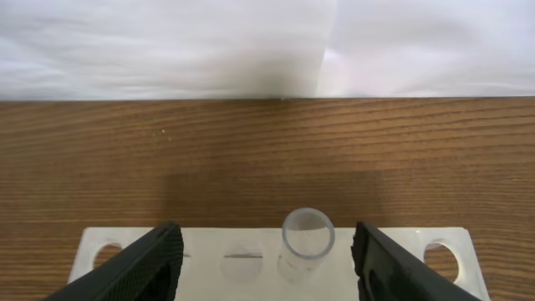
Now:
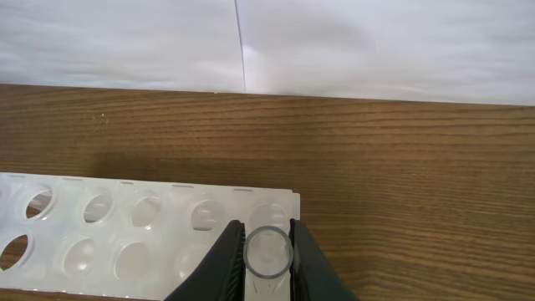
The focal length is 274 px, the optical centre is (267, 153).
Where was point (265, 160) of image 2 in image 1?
[353, 172]
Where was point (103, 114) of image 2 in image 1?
[163, 131]
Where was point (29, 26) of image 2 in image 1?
[85, 40]
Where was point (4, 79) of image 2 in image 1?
[47, 97]
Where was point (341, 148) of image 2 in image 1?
[431, 154]
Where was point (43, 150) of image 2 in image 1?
[106, 175]
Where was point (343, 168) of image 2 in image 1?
[437, 177]
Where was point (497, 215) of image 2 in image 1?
out of view
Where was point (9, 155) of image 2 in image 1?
[71, 183]
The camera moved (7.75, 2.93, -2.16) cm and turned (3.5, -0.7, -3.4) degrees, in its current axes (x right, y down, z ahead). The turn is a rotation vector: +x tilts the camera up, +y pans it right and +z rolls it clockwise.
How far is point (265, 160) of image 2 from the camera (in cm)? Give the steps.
In image 1: (353, 172)
Lens distortion: small
Without the rotation = (353, 172) rotated by (-3.5, 0.7, 3.4) degrees = (355, 194)
Shift in x = 355 − 265 = 90 px
Pixels from centre = 355 − 267 = 88 px
Depth = (focal length × move right − pixels from centre × move ahead) / shift = (274 × 7.75 − 88 × (-2.16)) / 90 = (2123.5 − (-190.08)) / 90 = 2313.58 / 90 = 25.7 cm
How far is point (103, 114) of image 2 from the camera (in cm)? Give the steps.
In image 1: (163, 131)
Lens distortion: small
Without the rotation = (163, 131) rotated by (-3.5, 0.7, 3.4) degrees = (168, 142)
Shift in x = 168 − 103 = 65 px
Pixels from centre = 168 − 267 = -99 px
Depth = (focal length × move right − pixels from centre × move ahead) / shift = (274 × 7.75 − (-99) × (-2.16)) / 65 = (2123.5 − 213.84) / 65 = 1909.66 / 65 = 29.4 cm
